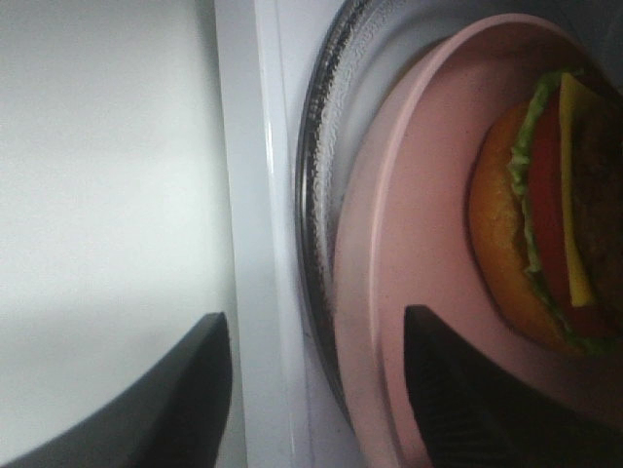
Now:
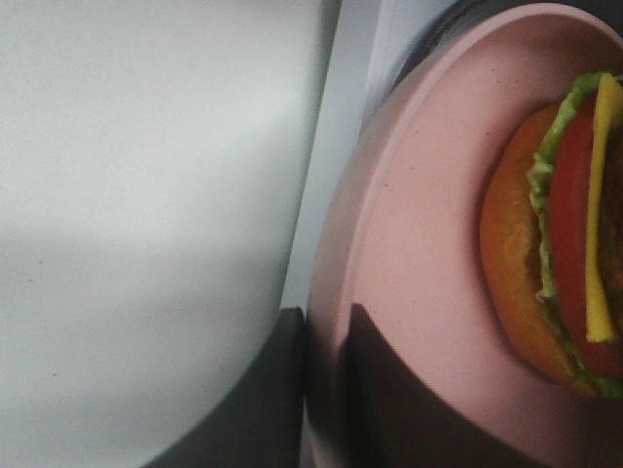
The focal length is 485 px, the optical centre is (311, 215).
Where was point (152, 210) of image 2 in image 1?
[45, 375]
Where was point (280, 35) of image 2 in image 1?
[164, 98]
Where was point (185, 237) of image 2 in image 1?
[105, 392]
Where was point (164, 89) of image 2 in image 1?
[16, 215]
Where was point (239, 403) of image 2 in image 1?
on the gripper
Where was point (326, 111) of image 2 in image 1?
[240, 178]
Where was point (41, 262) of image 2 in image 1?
out of view
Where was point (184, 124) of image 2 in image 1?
[60, 249]
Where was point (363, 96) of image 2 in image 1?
[276, 147]
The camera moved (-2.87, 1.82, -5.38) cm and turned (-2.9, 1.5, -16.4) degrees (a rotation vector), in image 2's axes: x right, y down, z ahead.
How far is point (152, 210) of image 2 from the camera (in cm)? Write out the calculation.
Same point in image 1: (45, 375)
Lens distortion: small
Without the rotation = (45, 375) rotated by (2.9, -1.5, 16.4) degrees = (0, 268)
Parallax in x = 0 - 152 = -152 px
Pixels from centre = 0 - 311 = -311 px
Depth = (focal length · move right - pixels from centre · move ahead) / parallax = (485 · (-2.87) - (-311) · (-5.38)) / (-152) = (-1391.95 - 1673.18) / (-152) = -3065.13 / (-152) = 20.2 cm
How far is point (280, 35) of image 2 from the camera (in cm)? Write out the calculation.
Same point in image 1: (164, 98)
Lens distortion: small
Without the rotation = (164, 98) rotated by (2.9, -1.5, 16.4) degrees = (191, 31)
Parallax in x = 191 - 280 = -89 px
Pixels from centre = 191 - 311 = -120 px
Depth = (focal length · move right - pixels from centre · move ahead) / parallax = (485 · (-2.87) - (-120) · (-5.38)) / (-89) = (-1391.95 - 645.6) / (-89) = -2037.55 / (-89) = 22.9 cm
